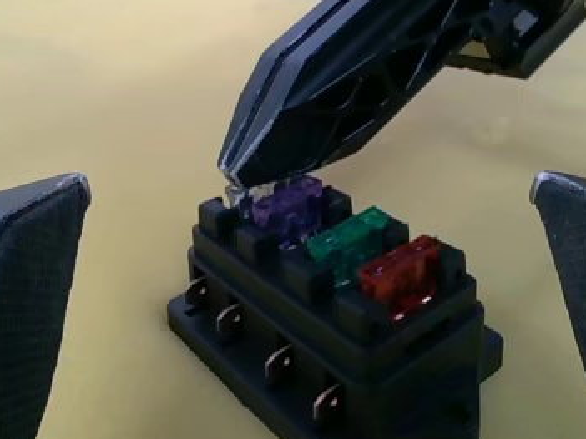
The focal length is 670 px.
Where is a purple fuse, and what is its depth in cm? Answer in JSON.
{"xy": [291, 211], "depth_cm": 14.7}
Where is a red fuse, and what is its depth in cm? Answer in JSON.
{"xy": [399, 277], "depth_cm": 12.7}
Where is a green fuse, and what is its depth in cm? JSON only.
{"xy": [354, 242], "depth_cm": 13.5}
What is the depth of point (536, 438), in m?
0.136
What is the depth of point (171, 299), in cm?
16.9
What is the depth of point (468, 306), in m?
0.135
